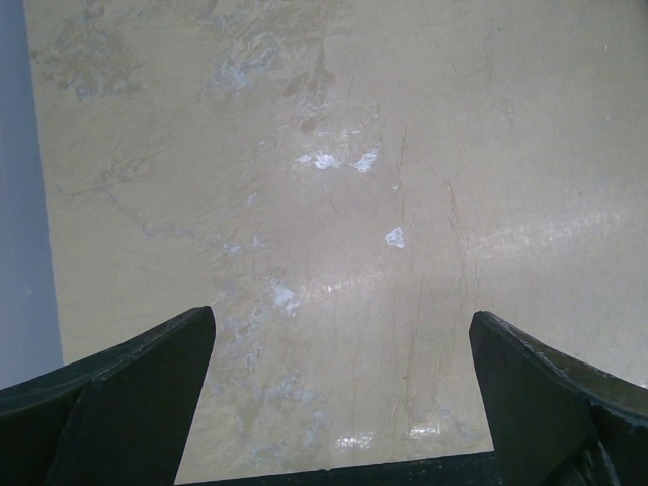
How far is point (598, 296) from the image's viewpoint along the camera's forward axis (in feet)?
1.04

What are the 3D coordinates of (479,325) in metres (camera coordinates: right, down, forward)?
(0.049, 0.026, 0.133)

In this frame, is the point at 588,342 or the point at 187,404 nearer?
the point at 187,404

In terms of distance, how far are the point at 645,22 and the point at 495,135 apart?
0.14m

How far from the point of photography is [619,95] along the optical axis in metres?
0.32

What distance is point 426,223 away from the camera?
356 mm

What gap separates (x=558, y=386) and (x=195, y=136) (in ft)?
1.31

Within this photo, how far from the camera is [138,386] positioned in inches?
3.99

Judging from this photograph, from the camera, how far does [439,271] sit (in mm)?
351

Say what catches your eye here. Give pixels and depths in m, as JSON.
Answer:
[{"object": "desk", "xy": [384, 203], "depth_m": 0.367}]

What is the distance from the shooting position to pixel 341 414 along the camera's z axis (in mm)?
365

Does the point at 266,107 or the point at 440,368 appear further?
the point at 266,107

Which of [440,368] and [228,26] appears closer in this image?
[440,368]

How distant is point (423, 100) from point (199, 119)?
20.8 centimetres

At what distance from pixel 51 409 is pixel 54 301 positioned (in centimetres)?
43.7

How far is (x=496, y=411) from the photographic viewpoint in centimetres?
11.5

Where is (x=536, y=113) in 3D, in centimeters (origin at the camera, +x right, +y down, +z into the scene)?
(17.1, -10.4, 33.8)

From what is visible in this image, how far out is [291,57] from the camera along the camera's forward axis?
399 millimetres
